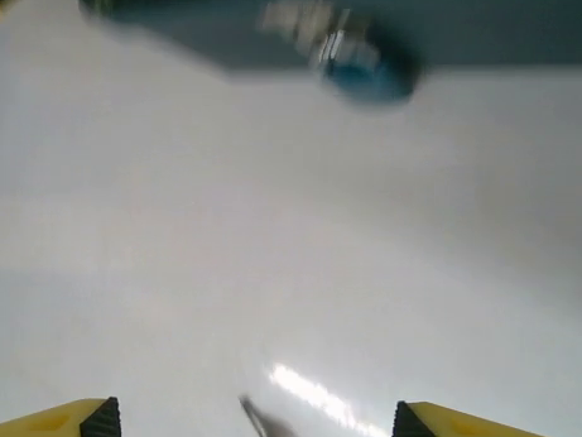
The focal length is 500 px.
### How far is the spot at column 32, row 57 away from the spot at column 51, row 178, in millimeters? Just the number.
86

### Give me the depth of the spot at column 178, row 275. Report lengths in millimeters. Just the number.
238

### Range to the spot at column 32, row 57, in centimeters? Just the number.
32

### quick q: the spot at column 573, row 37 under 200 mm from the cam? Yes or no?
Yes.

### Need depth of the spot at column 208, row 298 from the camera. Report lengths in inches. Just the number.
9

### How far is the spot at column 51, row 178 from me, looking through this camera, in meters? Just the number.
0.30

